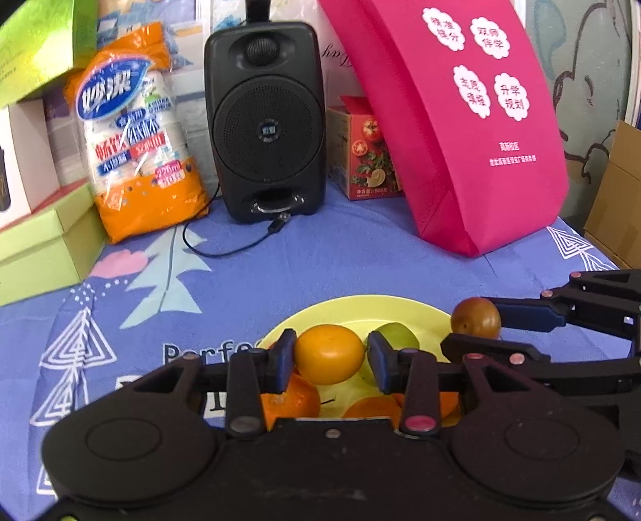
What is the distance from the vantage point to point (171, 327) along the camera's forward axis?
0.223 m

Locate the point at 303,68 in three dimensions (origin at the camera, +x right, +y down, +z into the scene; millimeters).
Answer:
(-30, -205, 262)

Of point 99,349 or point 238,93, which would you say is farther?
point 238,93

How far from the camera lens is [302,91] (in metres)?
0.274

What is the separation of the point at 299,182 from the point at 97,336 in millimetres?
273

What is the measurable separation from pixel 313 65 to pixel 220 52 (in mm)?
100

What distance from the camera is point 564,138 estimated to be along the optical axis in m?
0.603

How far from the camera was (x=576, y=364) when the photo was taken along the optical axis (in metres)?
0.086

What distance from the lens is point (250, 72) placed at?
249mm

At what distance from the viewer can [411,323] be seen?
228 mm

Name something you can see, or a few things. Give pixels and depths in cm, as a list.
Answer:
- pink bag [473,132]: 28.1 cm
- yellow-orange citrus fruit [329,353]: 13.0 cm
- small red-brown round fruit [476,322]: 14.5 cm
- red carton [366,156]: 35.2 cm
- yellow plate [360,307]: 23.3 cm
- black speaker [266,120]: 28.0 cm

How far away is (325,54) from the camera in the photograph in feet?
1.180

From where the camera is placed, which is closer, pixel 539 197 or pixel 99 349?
pixel 99 349

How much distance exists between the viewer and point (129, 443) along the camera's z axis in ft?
0.146

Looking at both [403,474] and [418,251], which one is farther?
[418,251]

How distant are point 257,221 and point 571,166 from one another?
94.9 cm

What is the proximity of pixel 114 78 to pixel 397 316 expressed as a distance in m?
0.402

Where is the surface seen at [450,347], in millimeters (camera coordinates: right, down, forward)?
(63, 44, 146)
